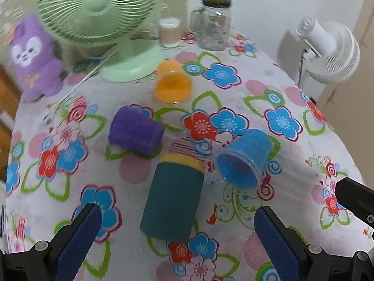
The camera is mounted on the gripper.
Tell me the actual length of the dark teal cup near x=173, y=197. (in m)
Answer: Probably 0.101 m.
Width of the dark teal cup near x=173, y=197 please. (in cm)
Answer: The dark teal cup near x=173, y=197: about 6.6 cm.
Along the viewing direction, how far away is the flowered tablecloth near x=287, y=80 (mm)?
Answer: 412 mm.
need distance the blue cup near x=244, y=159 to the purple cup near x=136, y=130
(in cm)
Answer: Just about 15.7 cm.
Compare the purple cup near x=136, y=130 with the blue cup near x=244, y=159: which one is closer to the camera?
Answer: the blue cup
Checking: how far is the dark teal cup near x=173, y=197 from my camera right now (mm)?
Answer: 236 mm or so.
